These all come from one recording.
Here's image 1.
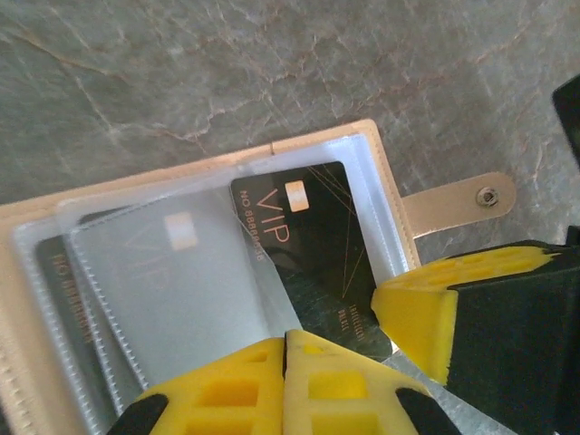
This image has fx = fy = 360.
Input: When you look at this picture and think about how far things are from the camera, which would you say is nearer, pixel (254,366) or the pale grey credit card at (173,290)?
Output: pixel (254,366)
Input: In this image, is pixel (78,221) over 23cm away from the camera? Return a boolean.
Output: false
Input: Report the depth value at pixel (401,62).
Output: 19.9cm
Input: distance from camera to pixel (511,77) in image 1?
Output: 27.0cm
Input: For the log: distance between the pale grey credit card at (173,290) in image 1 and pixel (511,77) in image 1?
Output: 29.3cm
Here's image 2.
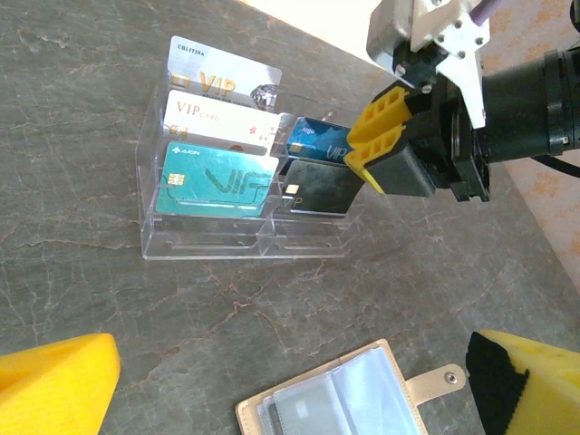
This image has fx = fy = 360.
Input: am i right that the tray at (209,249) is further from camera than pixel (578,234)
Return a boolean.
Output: false
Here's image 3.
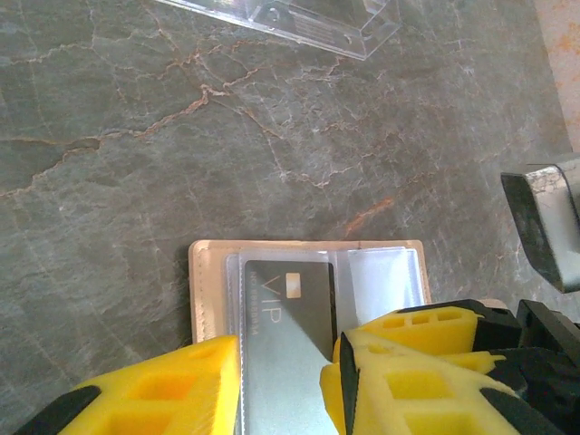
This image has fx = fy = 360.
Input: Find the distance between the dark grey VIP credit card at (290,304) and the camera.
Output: 15.6cm
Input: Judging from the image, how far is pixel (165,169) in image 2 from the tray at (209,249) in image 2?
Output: 7.7cm
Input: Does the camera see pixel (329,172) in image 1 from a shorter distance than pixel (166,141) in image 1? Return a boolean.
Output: false
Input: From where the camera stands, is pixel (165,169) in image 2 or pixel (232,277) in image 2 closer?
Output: pixel (165,169) in image 2
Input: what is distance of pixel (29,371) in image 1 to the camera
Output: 8.9cm
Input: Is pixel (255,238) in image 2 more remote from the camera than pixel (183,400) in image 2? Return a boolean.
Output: true
